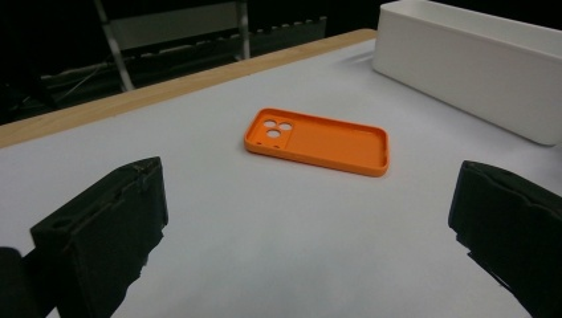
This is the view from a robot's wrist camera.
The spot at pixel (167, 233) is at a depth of 233 mm.
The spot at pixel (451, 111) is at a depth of 378 mm.
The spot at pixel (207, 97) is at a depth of 398 mm.
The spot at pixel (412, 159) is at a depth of 306 mm.
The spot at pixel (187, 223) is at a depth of 241 mm.
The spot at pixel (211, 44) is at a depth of 2185 mm.
